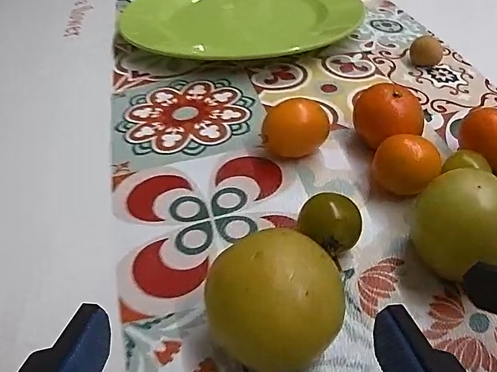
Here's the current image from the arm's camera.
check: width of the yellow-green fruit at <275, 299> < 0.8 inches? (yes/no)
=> no
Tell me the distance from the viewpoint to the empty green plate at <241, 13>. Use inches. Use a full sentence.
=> Seen from the camera, the empty green plate at <241, 13> lies at a depth of 14.3 inches.
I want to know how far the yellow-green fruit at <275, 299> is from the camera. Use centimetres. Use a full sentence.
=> Measured from the camera, the yellow-green fruit at <275, 299> is 12.5 centimetres away.
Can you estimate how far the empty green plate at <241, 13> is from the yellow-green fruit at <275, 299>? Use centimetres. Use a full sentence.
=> The 3D distance between the yellow-green fruit at <275, 299> and the empty green plate at <241, 13> comes to 31.6 centimetres.
